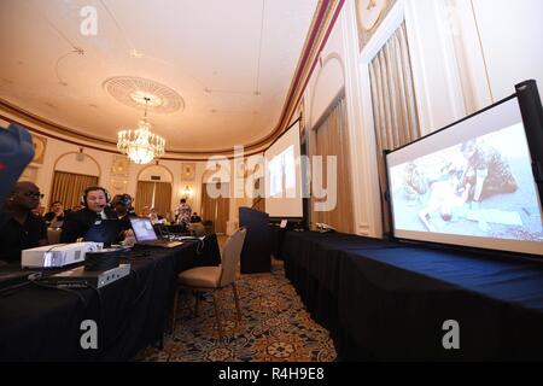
**Estimate the distance from the camera to the beige curtain located at (393, 103). I need it in meters. Roughly is fine.**
~2.4 m.

**The wooden chair located at (214, 278) closer than 1.6 m to the lens? Answer yes or no.**
No.

**What's the z-distance of the notebook located at (149, 234) from the camera, in meters? Roughly is fine.**
~2.5 m.

**distance from camera to the point at (456, 85), in meters? Roughly is fine.**
~1.7 m.

**Depth order question: does the man wearing headset located at (87, 214) come after the point at (485, 187) going away from the camera? Answer yes or no.**
Yes.

